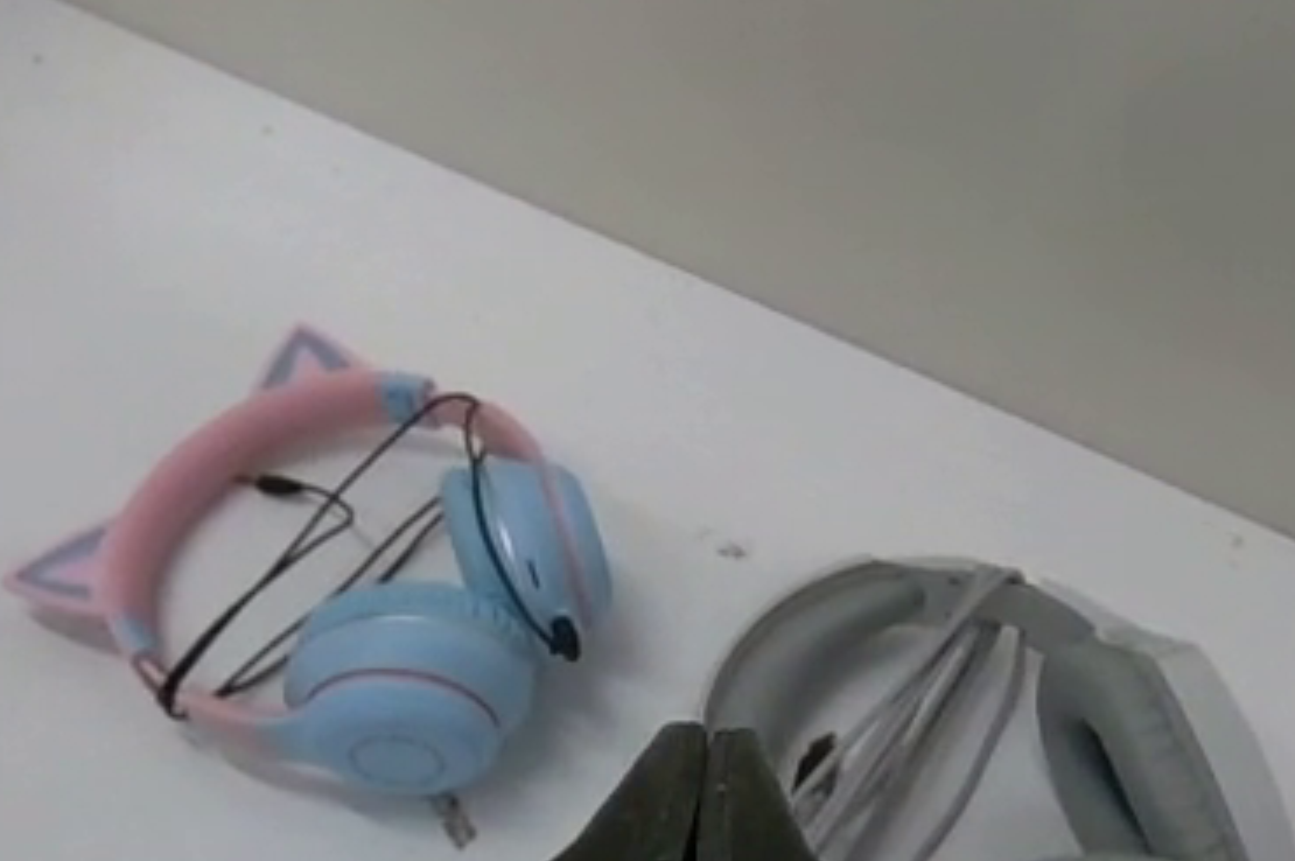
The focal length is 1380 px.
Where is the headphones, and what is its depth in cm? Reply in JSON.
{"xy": [407, 680], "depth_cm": 46.3}
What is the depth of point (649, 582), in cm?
58.4
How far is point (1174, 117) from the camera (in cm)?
51.2
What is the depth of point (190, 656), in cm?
49.4
